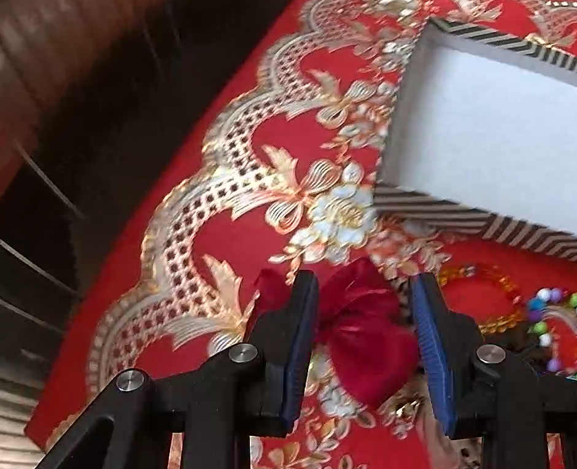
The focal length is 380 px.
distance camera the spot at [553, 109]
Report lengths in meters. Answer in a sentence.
From the lens, the spot at [553, 109] is about 0.286 m away.
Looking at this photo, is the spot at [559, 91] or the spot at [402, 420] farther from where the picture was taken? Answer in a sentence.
Ranking the spot at [559, 91] and the spot at [402, 420] by depth, the farther comes out as the spot at [559, 91].
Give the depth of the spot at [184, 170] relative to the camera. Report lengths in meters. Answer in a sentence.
From the lens, the spot at [184, 170] is about 0.308 m away.
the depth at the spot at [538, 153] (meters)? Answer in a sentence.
The spot at [538, 153] lies at roughly 0.266 m from the camera.
